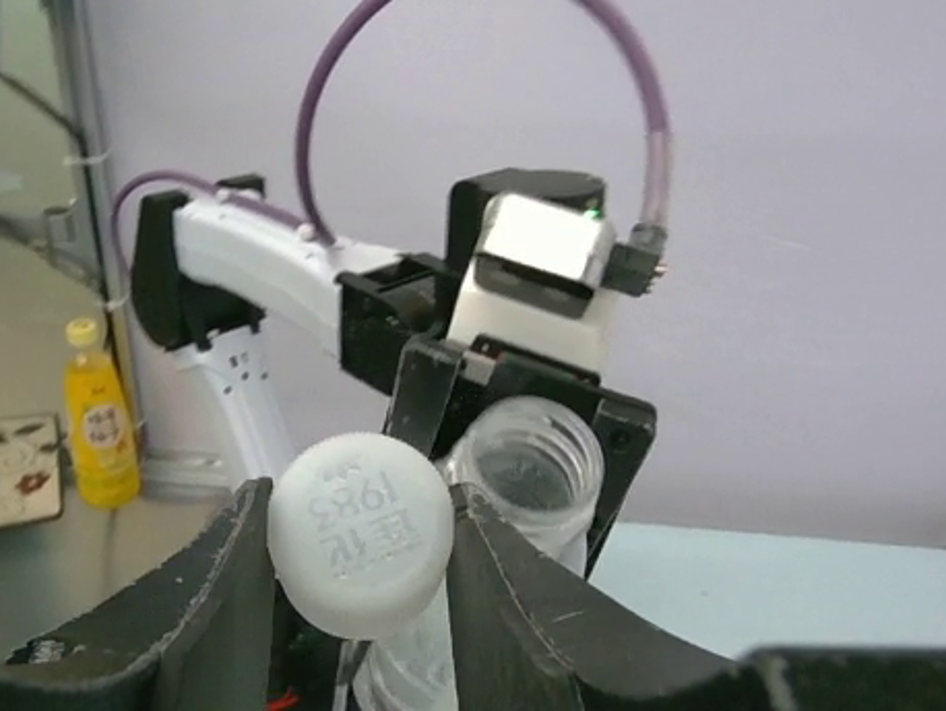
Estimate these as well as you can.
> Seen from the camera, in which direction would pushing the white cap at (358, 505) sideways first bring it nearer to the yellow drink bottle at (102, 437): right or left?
Left
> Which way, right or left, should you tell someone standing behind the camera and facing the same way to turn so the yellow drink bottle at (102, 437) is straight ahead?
Left
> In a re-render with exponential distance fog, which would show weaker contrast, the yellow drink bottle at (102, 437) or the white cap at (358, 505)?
The yellow drink bottle
